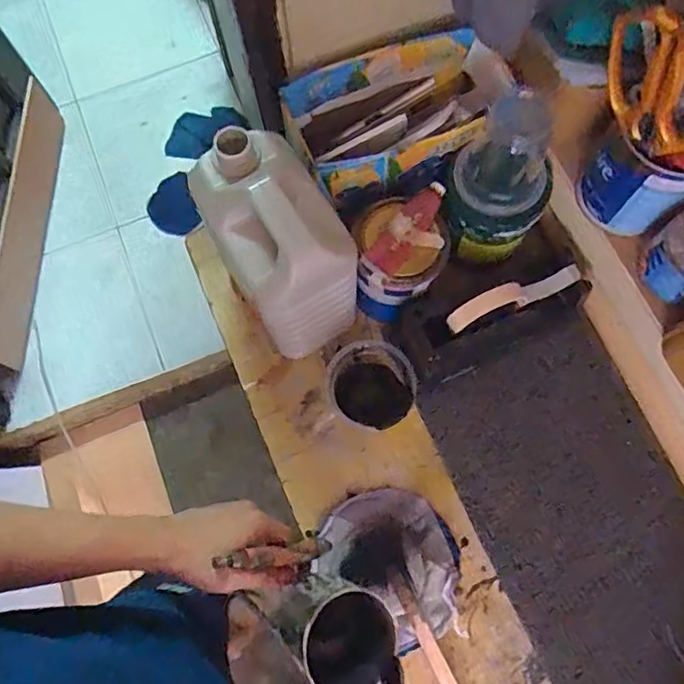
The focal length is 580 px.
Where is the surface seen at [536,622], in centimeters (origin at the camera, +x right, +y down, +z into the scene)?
(20.5, 29.6, 61.0)

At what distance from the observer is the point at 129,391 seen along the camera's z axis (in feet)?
4.374

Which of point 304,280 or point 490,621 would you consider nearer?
point 304,280

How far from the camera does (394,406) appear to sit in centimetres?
65.7

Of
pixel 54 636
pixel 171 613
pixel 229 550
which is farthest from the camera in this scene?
pixel 171 613

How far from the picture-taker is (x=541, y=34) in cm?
50.4

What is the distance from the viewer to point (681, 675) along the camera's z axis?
581 millimetres

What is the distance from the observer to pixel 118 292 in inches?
57.89

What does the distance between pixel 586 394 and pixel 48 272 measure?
128.2cm

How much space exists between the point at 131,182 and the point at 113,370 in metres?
0.497

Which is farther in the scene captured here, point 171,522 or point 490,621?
point 490,621

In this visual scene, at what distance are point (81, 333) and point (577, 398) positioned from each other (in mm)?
1179

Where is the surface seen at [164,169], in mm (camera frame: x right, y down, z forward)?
(-467, -454, 1521)

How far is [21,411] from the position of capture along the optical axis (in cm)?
129.0

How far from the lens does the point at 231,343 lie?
73.0 cm

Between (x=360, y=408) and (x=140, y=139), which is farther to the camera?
(x=140, y=139)

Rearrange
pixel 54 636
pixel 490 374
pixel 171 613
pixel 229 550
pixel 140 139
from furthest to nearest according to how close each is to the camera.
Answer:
pixel 140 139 → pixel 490 374 → pixel 171 613 → pixel 229 550 → pixel 54 636

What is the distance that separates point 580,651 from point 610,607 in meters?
0.054

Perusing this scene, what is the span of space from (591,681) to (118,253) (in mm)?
1326

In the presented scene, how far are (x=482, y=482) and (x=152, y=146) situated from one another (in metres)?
1.286

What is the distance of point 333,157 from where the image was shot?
0.606 metres

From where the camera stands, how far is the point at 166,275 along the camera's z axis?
1.451m

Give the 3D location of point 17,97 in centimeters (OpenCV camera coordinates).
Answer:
(-72.3, -54.3, 128.6)
